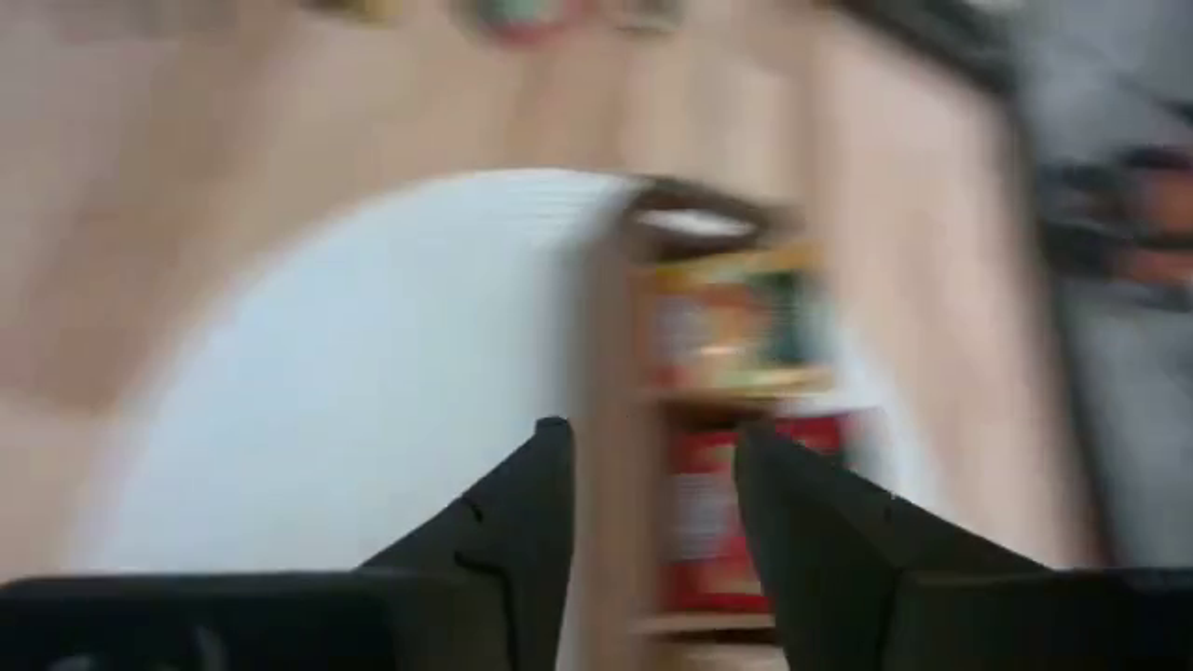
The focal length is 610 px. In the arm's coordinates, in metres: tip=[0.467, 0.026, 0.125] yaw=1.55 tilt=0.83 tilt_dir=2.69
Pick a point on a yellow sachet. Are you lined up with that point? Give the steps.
Yellow sachet: at (733, 321)
Spot straight below the gripper: (475, 509)
Gap right in the picture ≈ 0.084 m
Gap up in the picture ≈ 0.071 m
Picture right, in the arm's axes = (cos(yaw), sin(yaw)) = (cos(1.55), sin(1.55)) = (0.021, 1.000)
Picture up, in the arm's axes = (-sin(yaw), cos(yaw)) = (-1.000, 0.021)
Move = gap right · picture right + gap up · picture up = 0.084 · (0.021, 1.000) + 0.071 · (-1.000, 0.021) = (-0.069, 0.085) m
Goal = tip + move = (0.467, 0.026) + (-0.069, 0.085) = (0.398, 0.111) m
Length of the move = √((-0.069)² + 0.085²) = 0.109 m
Lined up (within 0.02 m)? 0.109 ≥ 0.02, so no
